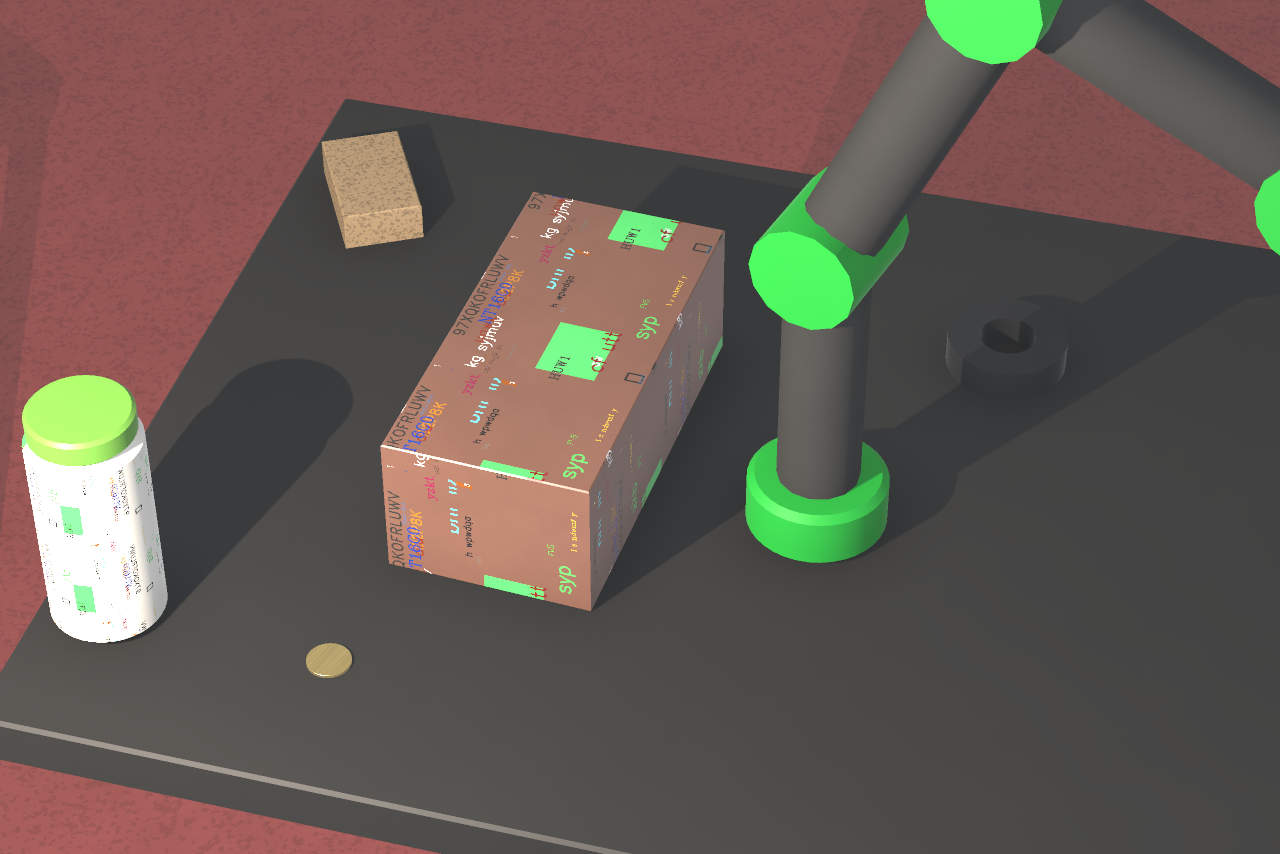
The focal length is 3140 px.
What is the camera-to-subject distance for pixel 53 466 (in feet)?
5.138

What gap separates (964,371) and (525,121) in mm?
1681

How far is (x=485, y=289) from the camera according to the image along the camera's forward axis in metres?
1.733

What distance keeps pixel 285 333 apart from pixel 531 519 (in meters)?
0.275

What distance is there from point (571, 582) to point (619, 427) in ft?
0.282

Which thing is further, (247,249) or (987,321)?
(247,249)

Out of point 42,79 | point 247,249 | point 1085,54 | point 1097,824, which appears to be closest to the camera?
point 1085,54

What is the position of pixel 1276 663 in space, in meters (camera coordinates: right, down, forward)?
(0.331, 0.123, 1.635)

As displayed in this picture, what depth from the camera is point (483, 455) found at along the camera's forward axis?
1630mm

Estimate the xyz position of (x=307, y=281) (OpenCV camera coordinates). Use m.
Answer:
(-0.199, -0.087, 1.876)

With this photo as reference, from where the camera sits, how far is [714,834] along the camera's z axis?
1547mm

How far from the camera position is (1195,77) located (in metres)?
1.434

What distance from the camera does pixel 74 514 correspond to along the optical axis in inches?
62.19

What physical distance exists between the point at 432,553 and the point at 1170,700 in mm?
395

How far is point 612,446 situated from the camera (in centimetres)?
163.5

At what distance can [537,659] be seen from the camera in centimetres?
163.8

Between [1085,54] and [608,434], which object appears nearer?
[1085,54]
